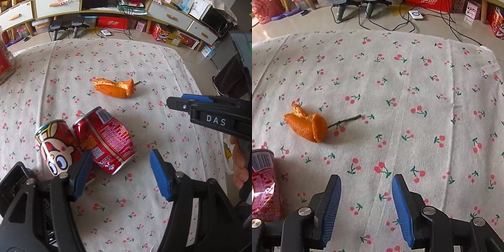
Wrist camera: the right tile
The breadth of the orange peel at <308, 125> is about 3 cm.
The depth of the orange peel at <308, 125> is 17 cm.
